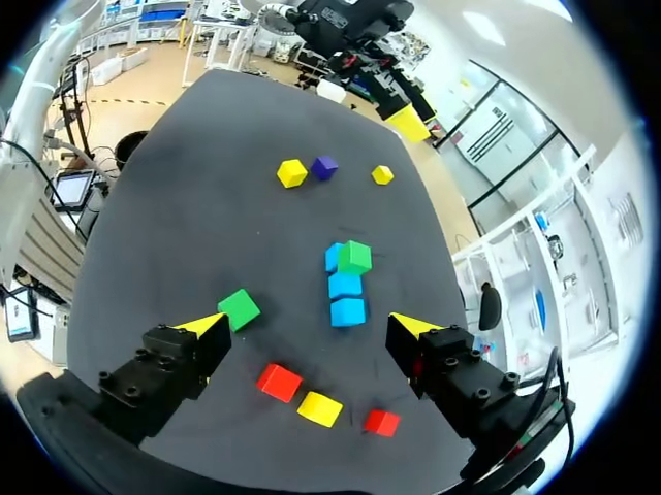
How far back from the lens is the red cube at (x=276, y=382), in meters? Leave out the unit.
0.168
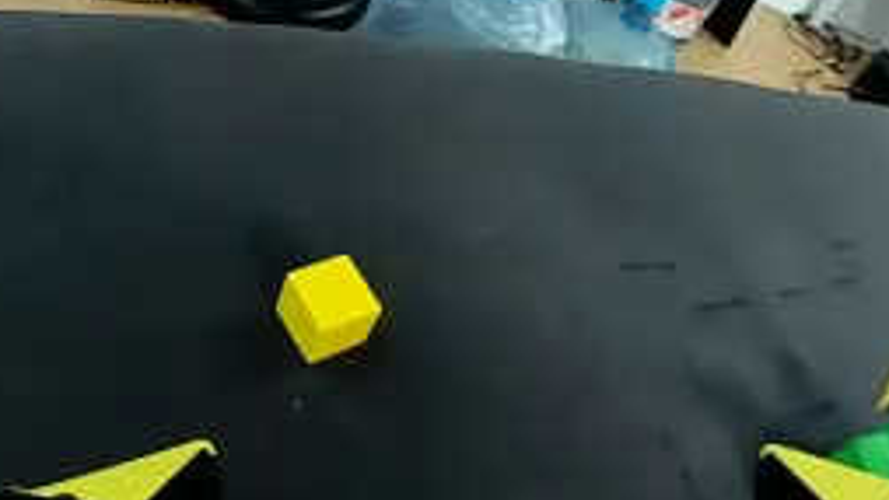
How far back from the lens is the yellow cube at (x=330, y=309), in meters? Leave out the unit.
0.291
